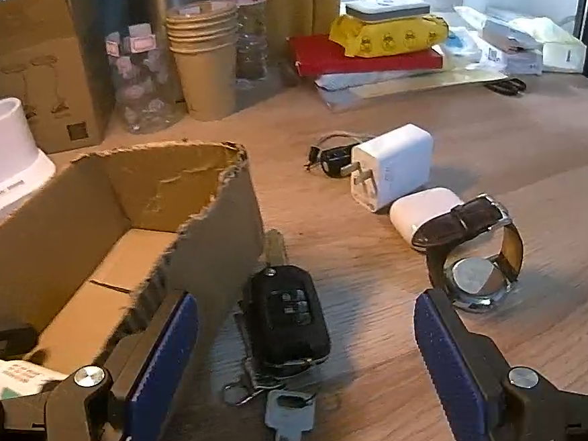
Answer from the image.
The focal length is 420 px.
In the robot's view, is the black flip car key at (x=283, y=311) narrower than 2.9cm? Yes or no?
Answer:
no
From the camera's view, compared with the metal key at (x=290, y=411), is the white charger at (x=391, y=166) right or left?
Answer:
right
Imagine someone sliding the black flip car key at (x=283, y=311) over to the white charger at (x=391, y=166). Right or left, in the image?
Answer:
right
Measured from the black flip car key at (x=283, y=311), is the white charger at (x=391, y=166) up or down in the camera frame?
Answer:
up
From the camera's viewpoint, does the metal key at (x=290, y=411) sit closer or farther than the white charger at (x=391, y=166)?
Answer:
closer
